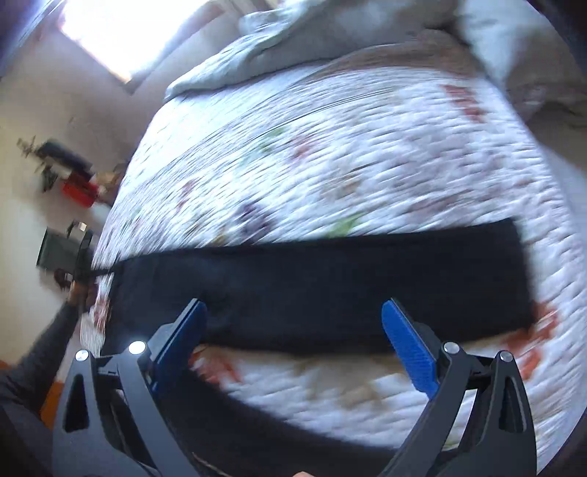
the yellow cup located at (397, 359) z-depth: not found
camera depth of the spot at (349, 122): 0.305 m
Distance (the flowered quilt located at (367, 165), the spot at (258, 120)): 0.311 m
